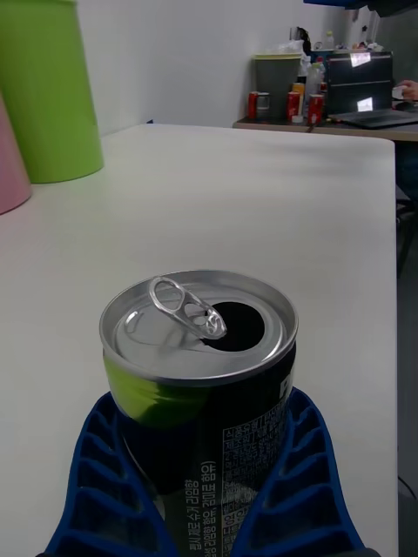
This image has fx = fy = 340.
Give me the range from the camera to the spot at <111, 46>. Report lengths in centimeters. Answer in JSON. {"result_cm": 72.3}
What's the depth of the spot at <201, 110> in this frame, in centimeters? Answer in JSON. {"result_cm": 113.2}
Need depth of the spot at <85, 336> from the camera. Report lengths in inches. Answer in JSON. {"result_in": 9.6}
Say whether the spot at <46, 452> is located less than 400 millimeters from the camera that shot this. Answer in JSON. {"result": true}
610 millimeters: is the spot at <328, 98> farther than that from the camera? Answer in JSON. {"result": true}
